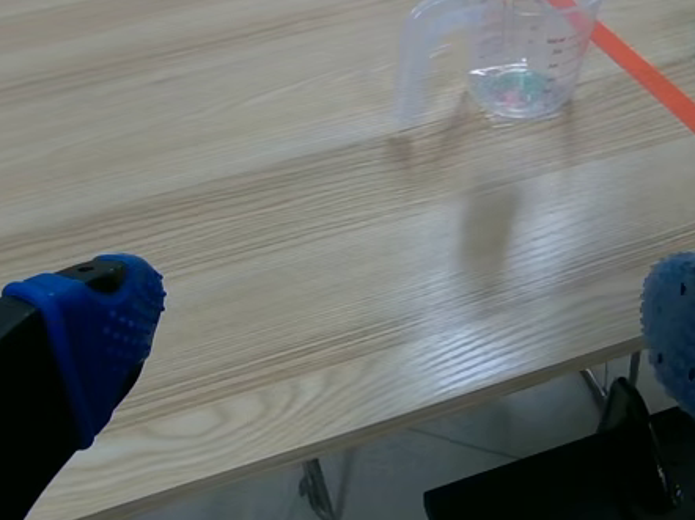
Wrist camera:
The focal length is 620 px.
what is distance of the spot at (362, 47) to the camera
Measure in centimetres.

50.0

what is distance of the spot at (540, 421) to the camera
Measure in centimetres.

104.1

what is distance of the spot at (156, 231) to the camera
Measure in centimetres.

38.5

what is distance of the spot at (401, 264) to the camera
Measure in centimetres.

35.0

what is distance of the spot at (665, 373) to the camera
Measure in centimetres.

10.1

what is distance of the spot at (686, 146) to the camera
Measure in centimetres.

38.9

